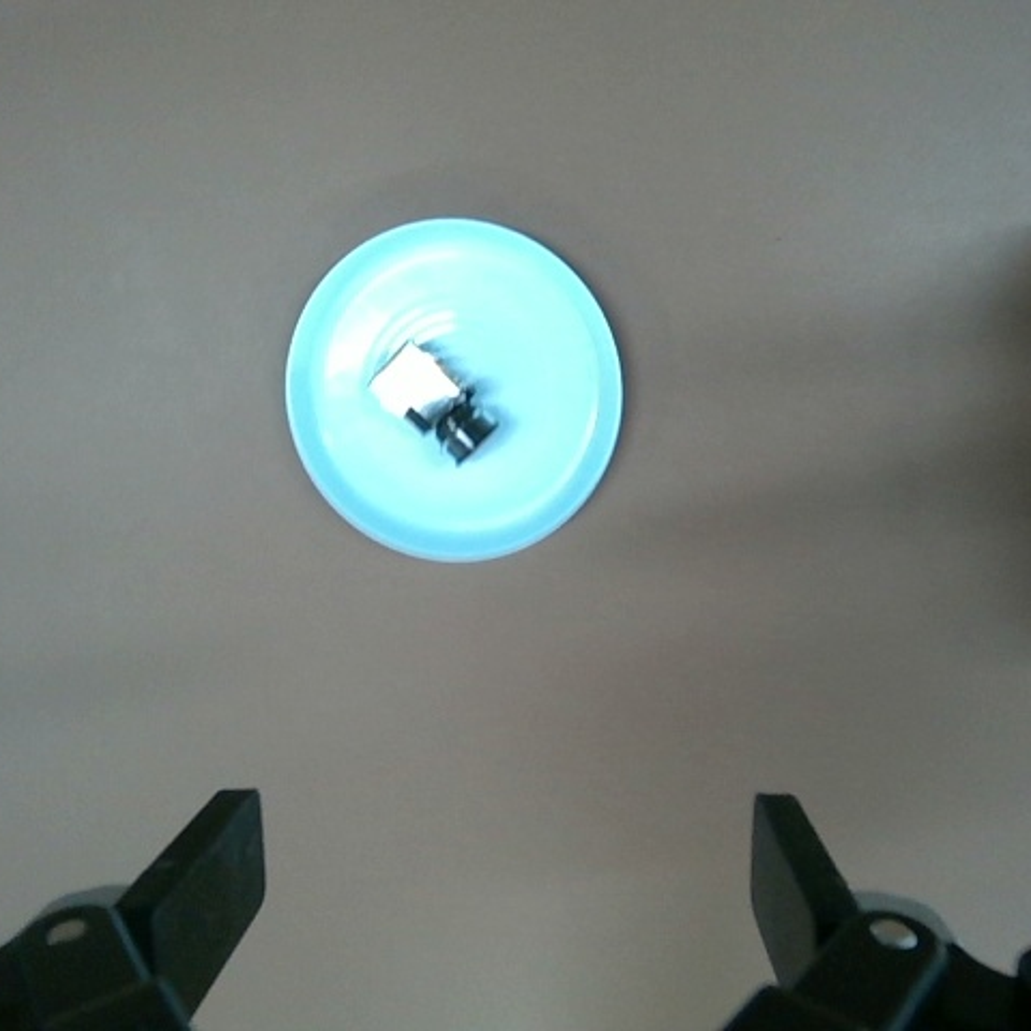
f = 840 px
Not the length, the width: how wide is the blue plate @ (462, 288)? The width across the blue plate @ (462, 288) works out to 18.5cm.
Depth of the blue plate @ (462, 288) from the viewer? As far as I can tell, the blue plate @ (462, 288) is 45.2cm from the camera.
